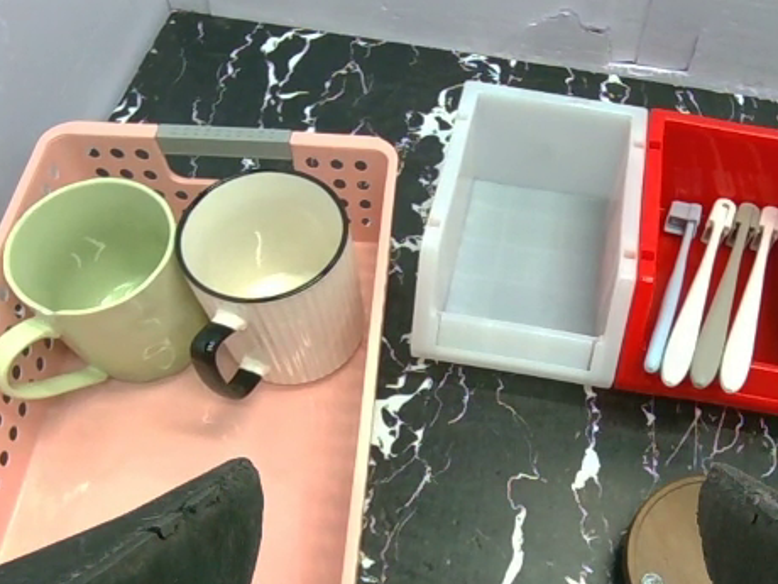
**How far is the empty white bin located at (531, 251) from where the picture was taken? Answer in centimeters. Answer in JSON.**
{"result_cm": 50.1}

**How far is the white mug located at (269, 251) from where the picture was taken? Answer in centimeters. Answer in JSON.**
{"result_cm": 41.2}

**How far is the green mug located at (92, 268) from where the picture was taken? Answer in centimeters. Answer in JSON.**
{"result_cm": 41.8}

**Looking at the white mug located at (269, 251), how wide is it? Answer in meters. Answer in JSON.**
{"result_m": 0.082}

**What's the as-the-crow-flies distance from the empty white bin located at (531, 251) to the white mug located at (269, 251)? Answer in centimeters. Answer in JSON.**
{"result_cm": 17.8}

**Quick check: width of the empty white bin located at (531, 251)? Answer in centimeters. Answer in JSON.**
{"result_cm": 11.6}

